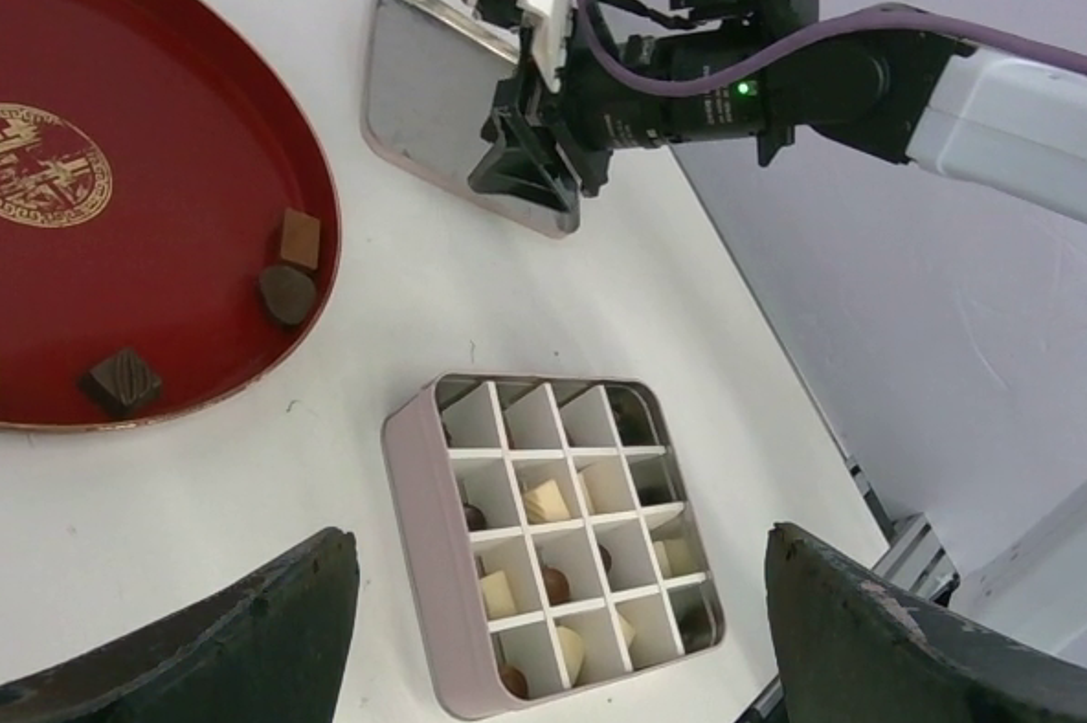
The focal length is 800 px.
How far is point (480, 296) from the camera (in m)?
0.551
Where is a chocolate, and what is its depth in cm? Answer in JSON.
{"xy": [120, 384], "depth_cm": 36.0}
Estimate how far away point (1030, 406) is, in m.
0.750
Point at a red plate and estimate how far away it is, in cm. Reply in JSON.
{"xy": [67, 133], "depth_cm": 40.6}
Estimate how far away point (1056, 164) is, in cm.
34.9
